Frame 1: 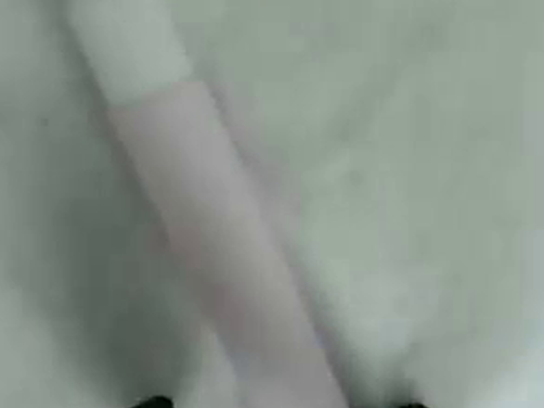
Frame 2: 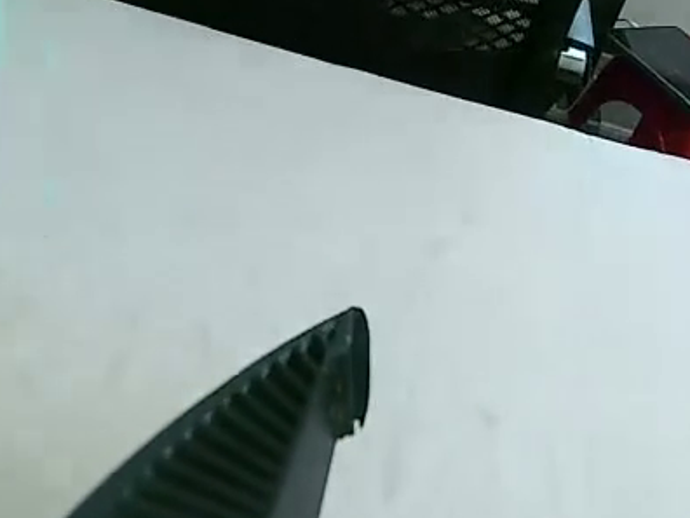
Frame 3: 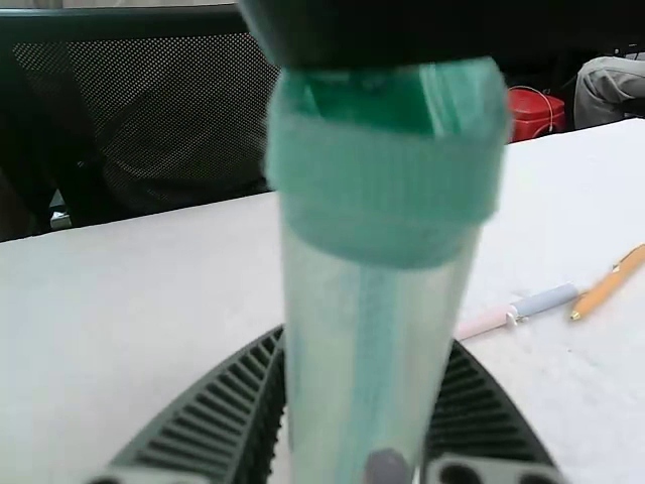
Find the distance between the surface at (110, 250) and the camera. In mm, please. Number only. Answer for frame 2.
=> 368
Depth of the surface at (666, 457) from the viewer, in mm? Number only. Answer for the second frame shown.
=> 336
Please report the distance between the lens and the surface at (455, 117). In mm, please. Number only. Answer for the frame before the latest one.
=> 491
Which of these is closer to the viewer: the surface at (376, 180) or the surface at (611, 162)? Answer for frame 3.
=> surface at (376, 180)
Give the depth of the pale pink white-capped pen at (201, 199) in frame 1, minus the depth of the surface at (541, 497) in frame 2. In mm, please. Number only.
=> -190
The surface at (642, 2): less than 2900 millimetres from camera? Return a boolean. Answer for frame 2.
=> True
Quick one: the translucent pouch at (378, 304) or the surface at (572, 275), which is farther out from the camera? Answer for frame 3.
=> surface at (572, 275)
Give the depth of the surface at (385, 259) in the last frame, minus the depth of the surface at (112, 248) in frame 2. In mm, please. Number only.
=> -286
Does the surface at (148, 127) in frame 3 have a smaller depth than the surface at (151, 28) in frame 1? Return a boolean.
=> False
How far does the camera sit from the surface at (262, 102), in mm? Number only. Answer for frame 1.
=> 122
